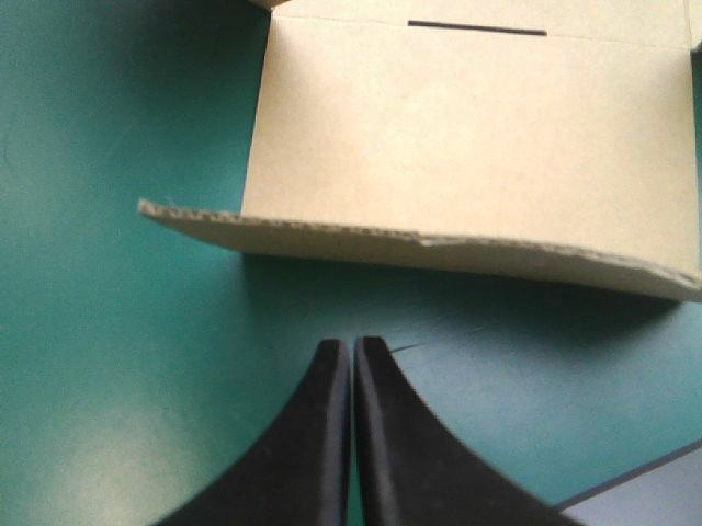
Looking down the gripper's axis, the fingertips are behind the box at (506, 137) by 12 cm.
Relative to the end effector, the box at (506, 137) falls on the right.
